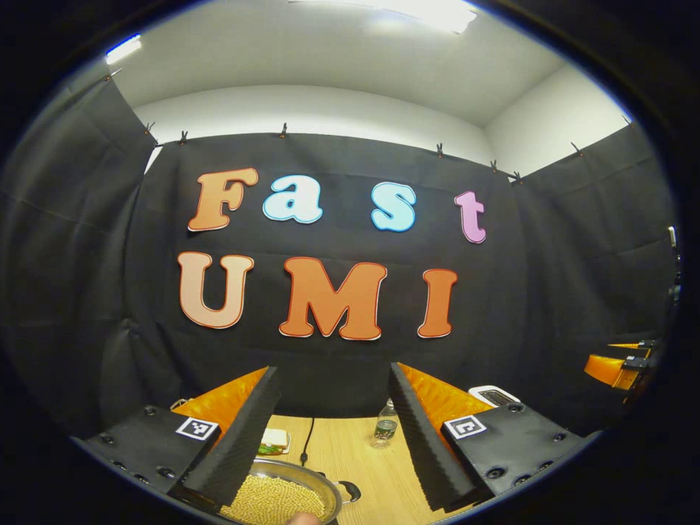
### Depth of pixel (189, 152) from the viewer (mm)? Answer in JSON.
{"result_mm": 778}

### Depth of pixel (318, 419) from the viewer (mm)? Answer in JSON.
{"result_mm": 686}

### Depth of pixel (323, 247) from the viewer (mm)? Answer in JSON.
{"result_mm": 812}

### Depth of pixel (402, 187) from the viewer (mm)? Answer in JSON.
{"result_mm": 876}

